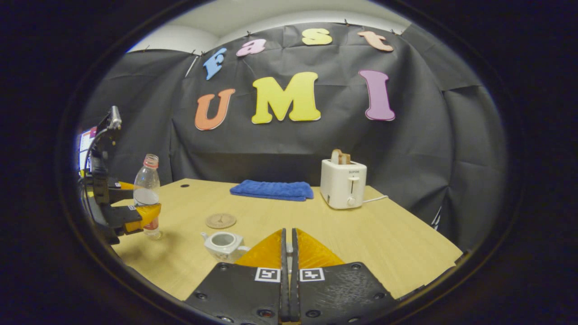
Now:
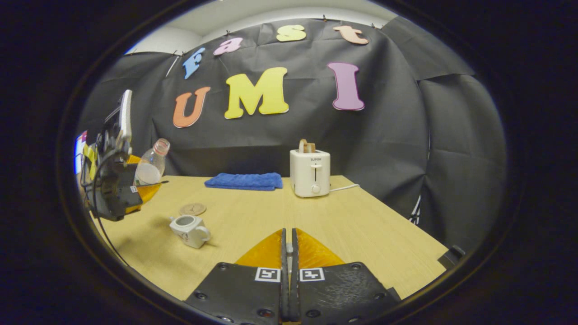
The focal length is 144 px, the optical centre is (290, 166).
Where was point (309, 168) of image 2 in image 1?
[346, 180]
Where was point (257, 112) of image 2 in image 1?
[287, 118]
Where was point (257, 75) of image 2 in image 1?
[286, 79]
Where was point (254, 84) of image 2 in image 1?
[283, 88]
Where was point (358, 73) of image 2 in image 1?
[388, 82]
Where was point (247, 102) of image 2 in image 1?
[276, 107]
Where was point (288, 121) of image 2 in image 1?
[320, 129]
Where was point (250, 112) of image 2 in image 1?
[279, 117]
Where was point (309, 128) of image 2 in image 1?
[341, 137]
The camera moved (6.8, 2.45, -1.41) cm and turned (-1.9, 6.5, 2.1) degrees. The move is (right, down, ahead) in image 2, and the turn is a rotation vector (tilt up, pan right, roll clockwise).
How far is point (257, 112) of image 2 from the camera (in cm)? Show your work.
In image 1: (287, 118)
Lens distortion: too large to triangulate
Depth ≈ 68.4 cm
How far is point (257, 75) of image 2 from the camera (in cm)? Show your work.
In image 1: (286, 79)
Lens distortion: too large to triangulate
Depth ≈ 64.0 cm
